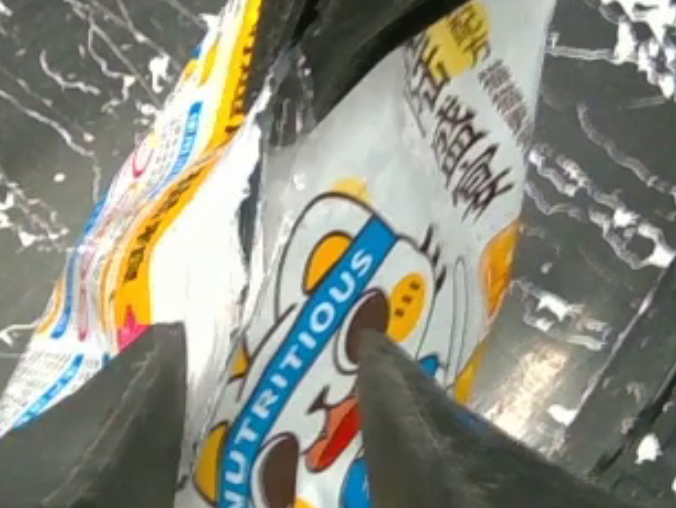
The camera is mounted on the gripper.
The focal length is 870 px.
<question>As seen in the photo, which lies farther from the camera: the surface at (45, 442) or the surface at (297, 294)?</question>
<answer>The surface at (297, 294)</answer>
<question>Which is nearer in depth, the surface at (127, 367) or the surface at (599, 372)?</question>
<answer>The surface at (127, 367)</answer>
<question>How far away does the surface at (252, 221) sit from the point where this was shot in mm?</question>
<answer>Approximately 187 mm</answer>
<question>How far does the surface at (456, 471) sit from the surface at (599, 372) in mm?</question>
<answer>Approximately 397 mm</answer>
<question>Compute the depth of the surface at (456, 471) in camera coordinates. Give it in mm.</question>
<answer>Approximately 87 mm</answer>
<question>what is distance of the surface at (621, 332) to the camera
Give it in mm.</question>
<answer>Approximately 468 mm</answer>
